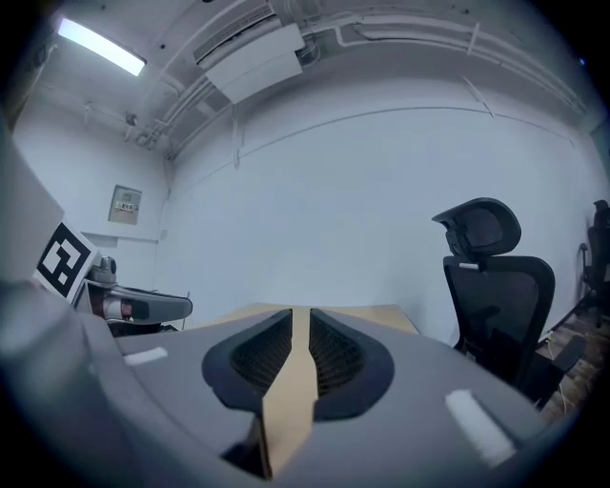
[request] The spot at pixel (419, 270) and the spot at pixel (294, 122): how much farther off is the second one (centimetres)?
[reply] 40.5
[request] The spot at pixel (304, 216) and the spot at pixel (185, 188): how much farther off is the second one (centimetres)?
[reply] 62.7
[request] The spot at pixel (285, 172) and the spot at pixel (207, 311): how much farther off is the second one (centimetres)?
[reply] 18.5
